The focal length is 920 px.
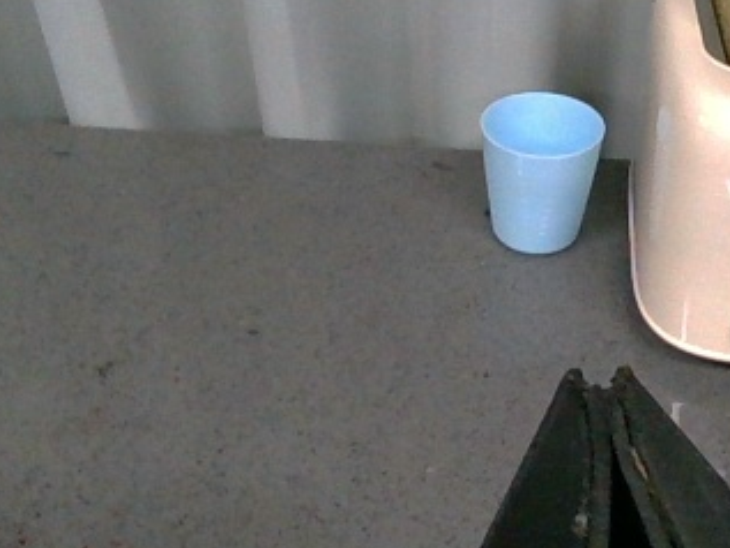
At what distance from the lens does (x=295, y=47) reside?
66.3 centimetres

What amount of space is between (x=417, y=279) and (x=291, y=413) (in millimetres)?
128

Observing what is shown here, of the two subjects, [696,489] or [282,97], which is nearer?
[696,489]

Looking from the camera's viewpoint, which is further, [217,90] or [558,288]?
[217,90]

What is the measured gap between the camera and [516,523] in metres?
0.074

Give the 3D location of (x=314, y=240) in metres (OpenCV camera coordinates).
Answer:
(-0.032, -0.023, 0.621)

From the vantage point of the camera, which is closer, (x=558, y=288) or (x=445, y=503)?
(x=445, y=503)

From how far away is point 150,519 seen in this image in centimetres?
45.2

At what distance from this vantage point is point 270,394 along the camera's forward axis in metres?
0.510

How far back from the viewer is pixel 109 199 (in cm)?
67.4

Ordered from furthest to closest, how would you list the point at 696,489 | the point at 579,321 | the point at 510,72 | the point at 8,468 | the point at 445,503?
1. the point at 510,72
2. the point at 579,321
3. the point at 8,468
4. the point at 445,503
5. the point at 696,489

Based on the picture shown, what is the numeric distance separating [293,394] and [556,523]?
441mm

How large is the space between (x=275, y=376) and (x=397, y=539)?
129 mm

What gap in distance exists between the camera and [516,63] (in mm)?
639

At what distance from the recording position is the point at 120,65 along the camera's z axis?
0.708 metres

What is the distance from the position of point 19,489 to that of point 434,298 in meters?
0.241

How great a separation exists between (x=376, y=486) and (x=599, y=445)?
0.382 meters

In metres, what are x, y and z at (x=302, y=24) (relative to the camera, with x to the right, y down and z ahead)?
(-0.043, -0.178, 0.656)

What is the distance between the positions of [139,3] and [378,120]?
19.4 cm

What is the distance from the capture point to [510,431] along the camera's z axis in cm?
47.5

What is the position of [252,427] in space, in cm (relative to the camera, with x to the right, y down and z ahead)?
(-5.6, 7.8, 49.3)

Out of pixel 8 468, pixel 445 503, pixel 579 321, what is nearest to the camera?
pixel 445 503

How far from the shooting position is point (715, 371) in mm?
496
